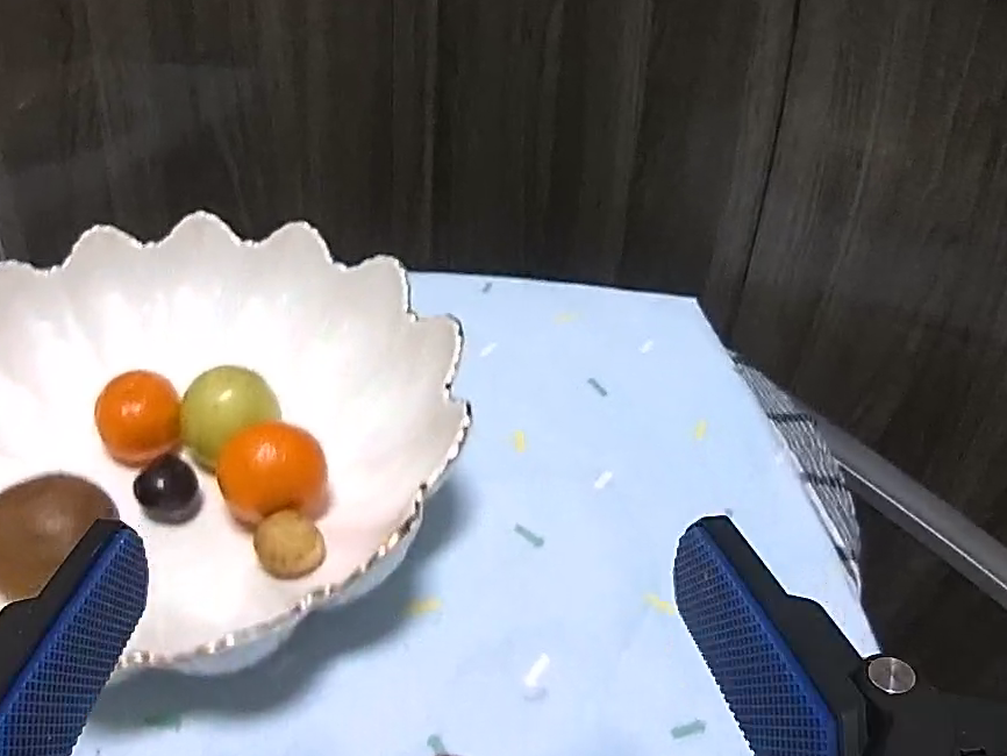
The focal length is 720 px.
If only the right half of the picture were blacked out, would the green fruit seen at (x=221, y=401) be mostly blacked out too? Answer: No.
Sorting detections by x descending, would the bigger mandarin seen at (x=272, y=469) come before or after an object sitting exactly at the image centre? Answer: After.
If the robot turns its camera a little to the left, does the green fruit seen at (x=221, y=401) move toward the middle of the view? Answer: Yes.
